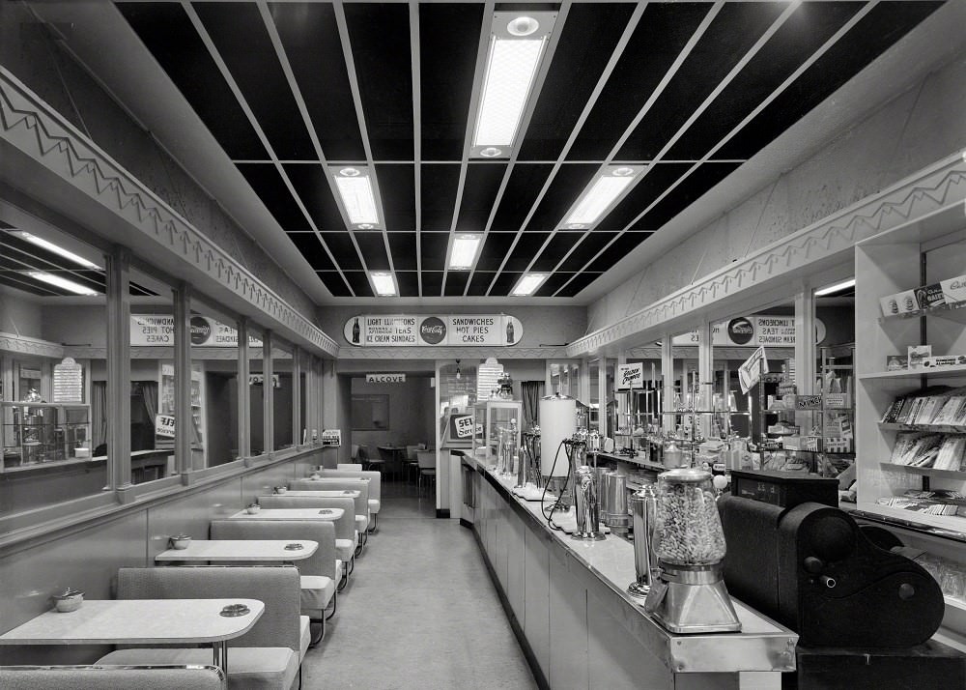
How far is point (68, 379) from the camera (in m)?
3.291
